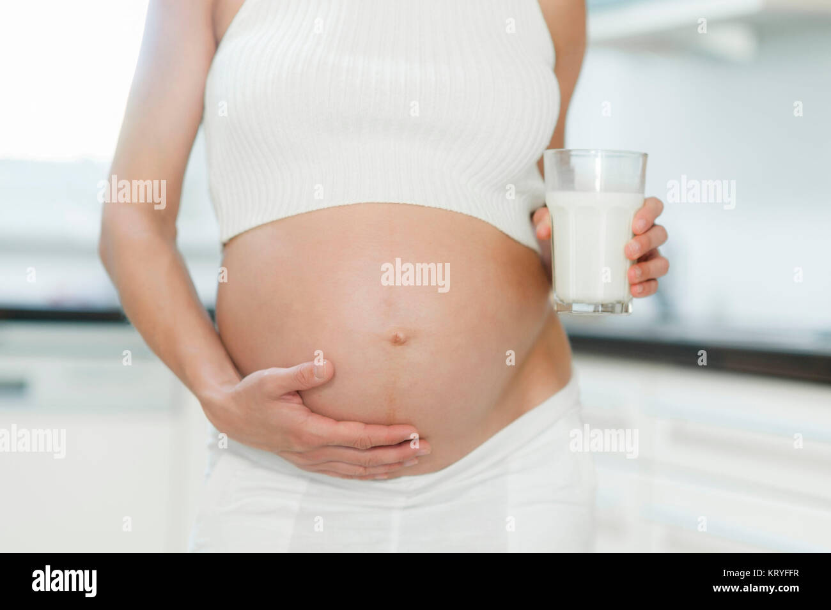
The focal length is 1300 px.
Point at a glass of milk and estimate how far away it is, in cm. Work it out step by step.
Pixel: (592, 227)
Edge pixels: (589, 313), (594, 150)
Size in pixels = √((594 − 589)² + (313 − 150)²) = 163 px
Real size ≈ 13.0 cm
Depth = focal length × real size ÷ size in pixels = 1300 × 13.0 ÷ 163 = 103.7 cm
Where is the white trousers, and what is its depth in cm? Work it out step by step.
Pixel: (413, 508)
Edge pixels: (197, 518), (592, 481)
Size in pixels = √((592 − 197)² + (518 − 481)²) = 397 px
Real size ≈ 32.8 cm
Depth = focal length × real size ÷ size in pixels = 1300 × 32.8 ÷ 397 = 107.4 cm
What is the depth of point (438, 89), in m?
1.064
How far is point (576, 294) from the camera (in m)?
1.046
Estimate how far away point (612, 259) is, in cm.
103.5
